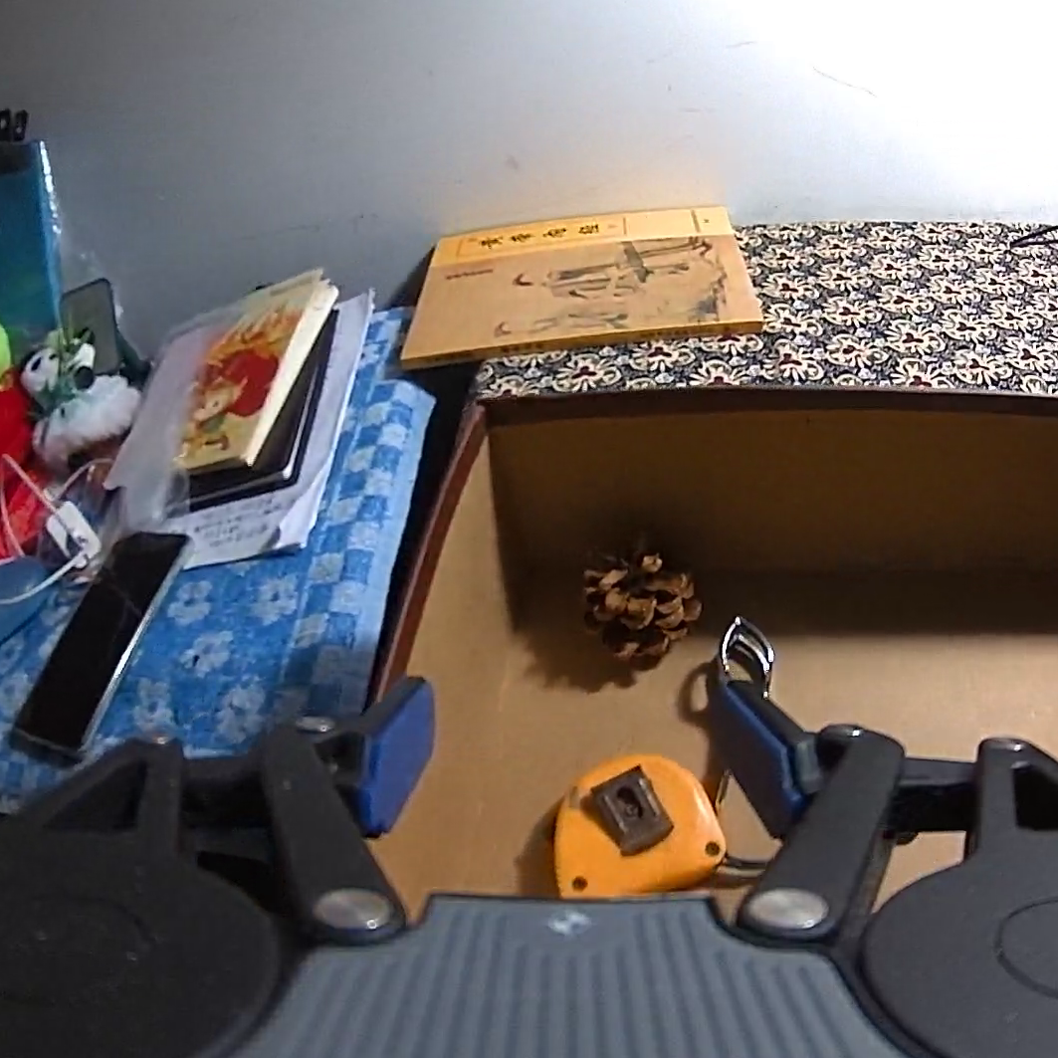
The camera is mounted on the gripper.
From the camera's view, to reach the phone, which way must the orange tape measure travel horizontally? Left.
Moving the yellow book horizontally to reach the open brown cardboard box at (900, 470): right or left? Right.
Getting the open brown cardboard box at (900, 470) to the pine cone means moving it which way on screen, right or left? Left.
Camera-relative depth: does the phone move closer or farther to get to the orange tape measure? Closer.
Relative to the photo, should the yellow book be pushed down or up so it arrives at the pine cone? Down.
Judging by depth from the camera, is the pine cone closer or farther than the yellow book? Closer.
